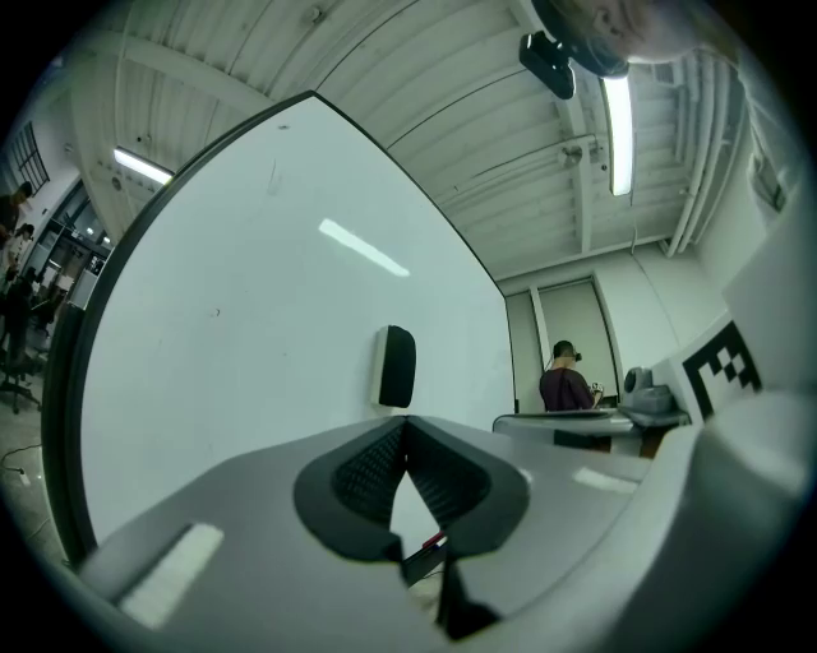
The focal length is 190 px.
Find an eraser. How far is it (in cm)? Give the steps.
Position in the image: (395, 366)
Edge pixels: (389, 407), (398, 326)
Span in the image = √((398 - 389)² + (407 - 326)²) = 81 px
True span ≈ 10.7 cm
Depth = focal length × true span / span in the image = 190 × 10.7 / 81 = 25.1 cm
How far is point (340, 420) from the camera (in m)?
0.20
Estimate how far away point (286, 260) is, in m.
0.19
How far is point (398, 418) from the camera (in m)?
0.11
